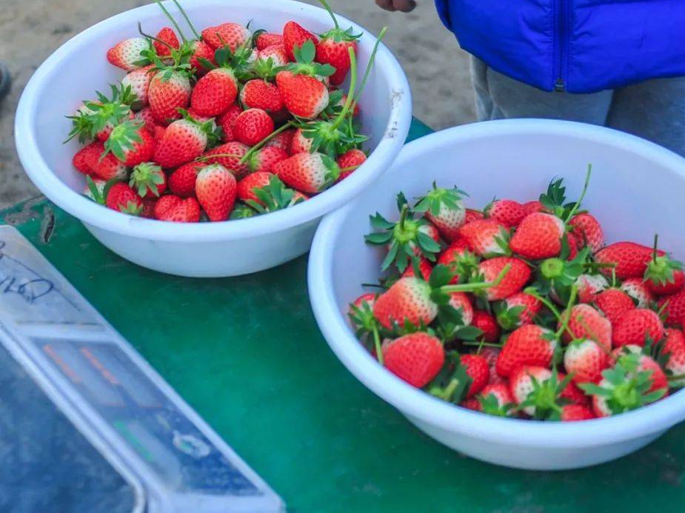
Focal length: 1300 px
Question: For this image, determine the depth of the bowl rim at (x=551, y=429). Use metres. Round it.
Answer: about 0.80 metres

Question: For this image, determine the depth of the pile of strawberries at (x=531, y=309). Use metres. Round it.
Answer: about 0.90 metres

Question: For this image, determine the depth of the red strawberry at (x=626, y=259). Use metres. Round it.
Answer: about 0.95 metres

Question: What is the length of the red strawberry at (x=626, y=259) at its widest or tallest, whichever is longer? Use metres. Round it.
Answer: about 0.05 metres

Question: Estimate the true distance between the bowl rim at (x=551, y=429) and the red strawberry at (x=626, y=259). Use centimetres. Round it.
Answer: about 20 centimetres

